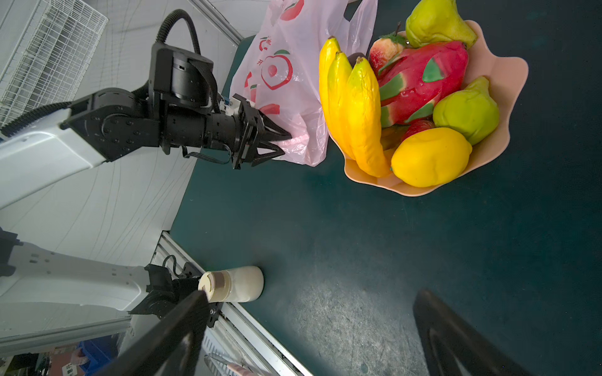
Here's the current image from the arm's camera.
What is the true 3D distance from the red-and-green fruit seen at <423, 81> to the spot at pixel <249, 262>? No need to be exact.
~460 mm.
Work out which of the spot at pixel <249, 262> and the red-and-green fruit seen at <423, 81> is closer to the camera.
The red-and-green fruit seen at <423, 81>.
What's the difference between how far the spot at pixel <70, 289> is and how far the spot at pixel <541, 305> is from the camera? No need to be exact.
~119 mm.
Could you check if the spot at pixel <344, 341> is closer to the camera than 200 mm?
Nope.
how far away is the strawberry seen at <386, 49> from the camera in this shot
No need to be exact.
~311 mm.
